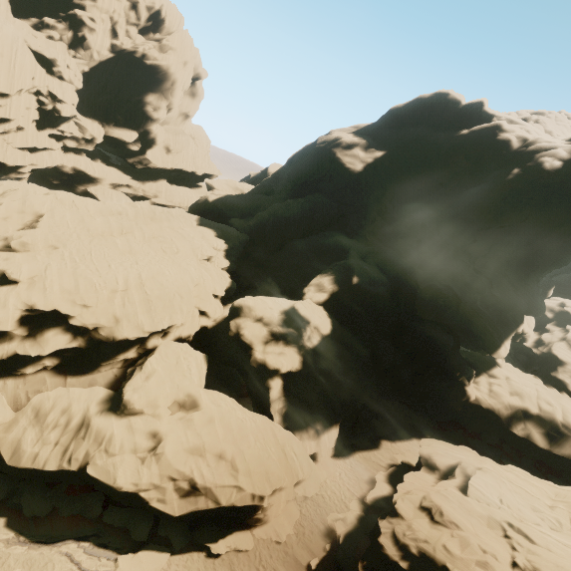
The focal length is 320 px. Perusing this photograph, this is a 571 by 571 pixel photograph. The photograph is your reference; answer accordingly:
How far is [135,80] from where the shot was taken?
225ft

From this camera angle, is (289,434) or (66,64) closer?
(289,434)

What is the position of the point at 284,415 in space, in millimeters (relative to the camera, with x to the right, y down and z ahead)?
(-102, 10484, 26033)

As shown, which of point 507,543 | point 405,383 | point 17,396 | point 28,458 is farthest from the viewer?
point 405,383

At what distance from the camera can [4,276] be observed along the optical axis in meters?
25.6

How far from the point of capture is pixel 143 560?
61.8 ft

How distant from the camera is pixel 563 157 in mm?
34862

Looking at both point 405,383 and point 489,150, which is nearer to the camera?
point 405,383

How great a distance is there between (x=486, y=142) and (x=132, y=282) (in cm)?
4488

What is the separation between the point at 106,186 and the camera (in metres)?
76.9

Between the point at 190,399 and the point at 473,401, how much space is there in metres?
29.8

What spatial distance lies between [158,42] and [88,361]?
229 ft

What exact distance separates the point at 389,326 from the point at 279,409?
1569 cm

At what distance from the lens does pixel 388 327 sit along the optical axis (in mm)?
34615

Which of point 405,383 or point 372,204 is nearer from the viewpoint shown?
point 405,383

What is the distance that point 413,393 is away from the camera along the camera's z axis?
32.1m

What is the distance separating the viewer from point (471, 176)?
41.3 metres

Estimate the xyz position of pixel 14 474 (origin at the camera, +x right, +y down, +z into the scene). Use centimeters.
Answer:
(-1759, 1226, 2080)

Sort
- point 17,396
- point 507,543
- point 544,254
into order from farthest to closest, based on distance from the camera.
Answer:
point 544,254 > point 17,396 > point 507,543

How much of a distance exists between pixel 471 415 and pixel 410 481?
16051 millimetres

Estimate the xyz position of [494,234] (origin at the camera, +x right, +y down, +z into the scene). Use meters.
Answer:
(23.72, -5.79, 36.22)

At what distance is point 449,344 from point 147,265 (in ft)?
99.4

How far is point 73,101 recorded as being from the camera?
59.7 m
